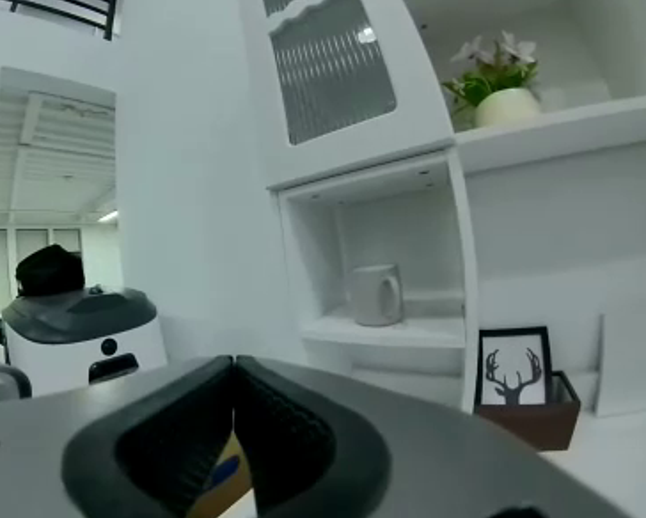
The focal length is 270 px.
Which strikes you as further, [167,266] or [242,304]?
[167,266]

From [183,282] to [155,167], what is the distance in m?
0.58

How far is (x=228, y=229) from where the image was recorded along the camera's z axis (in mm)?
840

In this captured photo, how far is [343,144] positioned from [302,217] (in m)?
0.16

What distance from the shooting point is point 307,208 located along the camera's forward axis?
0.52 meters

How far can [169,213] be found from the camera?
1003 millimetres

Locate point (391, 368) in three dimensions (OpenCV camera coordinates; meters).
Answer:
(0.170, 0.258, 0.649)

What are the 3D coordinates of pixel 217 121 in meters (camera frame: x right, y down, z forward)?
(-0.355, -0.493, 0.823)

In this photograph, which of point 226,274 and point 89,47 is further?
point 89,47

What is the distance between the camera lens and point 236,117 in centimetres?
77.7

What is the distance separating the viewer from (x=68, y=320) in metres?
0.52

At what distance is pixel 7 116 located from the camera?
0.95m

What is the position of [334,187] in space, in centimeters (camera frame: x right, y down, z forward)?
(2.1, -11.3, 42.6)

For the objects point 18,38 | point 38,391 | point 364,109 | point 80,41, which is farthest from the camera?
point 80,41

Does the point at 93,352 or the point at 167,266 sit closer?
the point at 93,352

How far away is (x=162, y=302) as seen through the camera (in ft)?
3.54

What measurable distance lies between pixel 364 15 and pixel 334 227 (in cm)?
42.9

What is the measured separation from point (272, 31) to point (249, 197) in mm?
479

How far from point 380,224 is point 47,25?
226.5cm

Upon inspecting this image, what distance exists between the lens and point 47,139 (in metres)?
1.48

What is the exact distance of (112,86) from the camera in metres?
1.21

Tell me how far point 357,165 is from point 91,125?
261.2cm

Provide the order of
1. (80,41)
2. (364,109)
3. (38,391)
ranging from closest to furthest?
(364,109) → (38,391) → (80,41)
